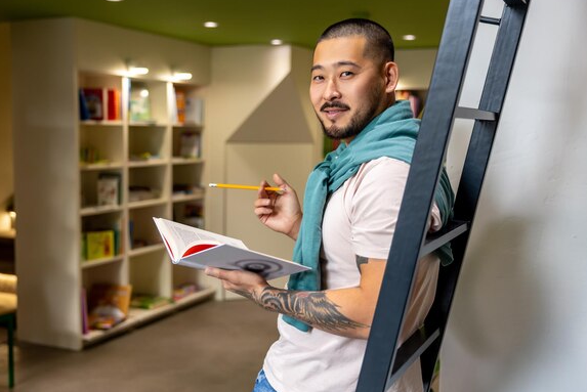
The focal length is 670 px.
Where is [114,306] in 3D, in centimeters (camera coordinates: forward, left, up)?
(545, 146, -90)

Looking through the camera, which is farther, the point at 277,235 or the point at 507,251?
the point at 277,235

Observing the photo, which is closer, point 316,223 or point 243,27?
point 316,223

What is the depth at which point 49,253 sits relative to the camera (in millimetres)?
5030

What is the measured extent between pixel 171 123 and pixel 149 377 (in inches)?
92.6

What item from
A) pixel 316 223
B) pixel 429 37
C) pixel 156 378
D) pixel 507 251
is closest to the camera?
pixel 316 223

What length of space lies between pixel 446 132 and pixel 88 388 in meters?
3.87

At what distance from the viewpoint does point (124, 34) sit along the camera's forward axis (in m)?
5.25

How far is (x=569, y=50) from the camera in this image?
1516 mm

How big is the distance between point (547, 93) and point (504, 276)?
1.45 ft

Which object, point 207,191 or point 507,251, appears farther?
point 207,191

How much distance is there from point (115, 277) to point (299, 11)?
268 cm

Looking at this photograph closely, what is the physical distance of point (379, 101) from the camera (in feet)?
4.39

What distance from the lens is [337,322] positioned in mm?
1232

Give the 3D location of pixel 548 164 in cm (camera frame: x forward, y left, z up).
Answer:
(155, -59, 7)

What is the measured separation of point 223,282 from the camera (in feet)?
4.51

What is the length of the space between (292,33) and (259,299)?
4419mm

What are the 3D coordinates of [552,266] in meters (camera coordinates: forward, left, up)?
(1.56, -0.60, -0.16)

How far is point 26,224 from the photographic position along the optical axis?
510 cm

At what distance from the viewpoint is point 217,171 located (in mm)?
6464

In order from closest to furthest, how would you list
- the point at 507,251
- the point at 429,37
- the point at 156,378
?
the point at 507,251
the point at 156,378
the point at 429,37

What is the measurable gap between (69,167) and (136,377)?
1.58 m

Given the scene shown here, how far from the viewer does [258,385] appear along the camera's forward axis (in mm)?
1496
